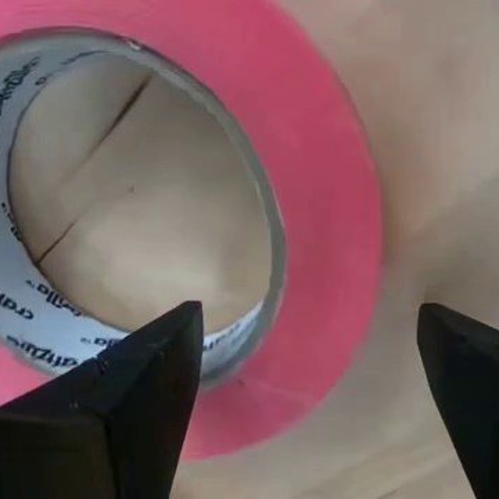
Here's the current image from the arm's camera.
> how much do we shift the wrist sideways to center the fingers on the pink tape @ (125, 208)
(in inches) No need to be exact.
2 to the left
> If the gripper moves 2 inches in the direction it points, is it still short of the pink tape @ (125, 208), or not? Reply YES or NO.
NO
